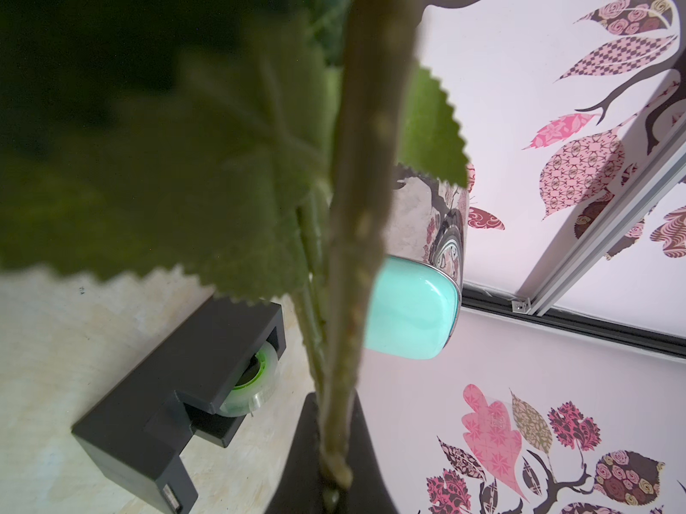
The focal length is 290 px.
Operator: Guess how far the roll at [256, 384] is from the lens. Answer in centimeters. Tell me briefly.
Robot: Along the camera's viewing axis, the roll at [256, 384] is 17.9 cm out.
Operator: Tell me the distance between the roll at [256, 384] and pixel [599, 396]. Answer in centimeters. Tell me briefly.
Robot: Pixel [599, 396] lies at a distance from the roll at [256, 384] of about 77.8 cm.
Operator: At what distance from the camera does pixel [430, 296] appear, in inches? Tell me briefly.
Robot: Seen from the camera, pixel [430, 296] lies at a depth of 11.7 in.
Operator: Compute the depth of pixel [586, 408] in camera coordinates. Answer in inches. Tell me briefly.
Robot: The depth of pixel [586, 408] is 25.2 in.
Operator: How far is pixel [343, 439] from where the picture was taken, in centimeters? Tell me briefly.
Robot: The depth of pixel [343, 439] is 6.7 cm.
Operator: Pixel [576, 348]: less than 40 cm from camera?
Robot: no
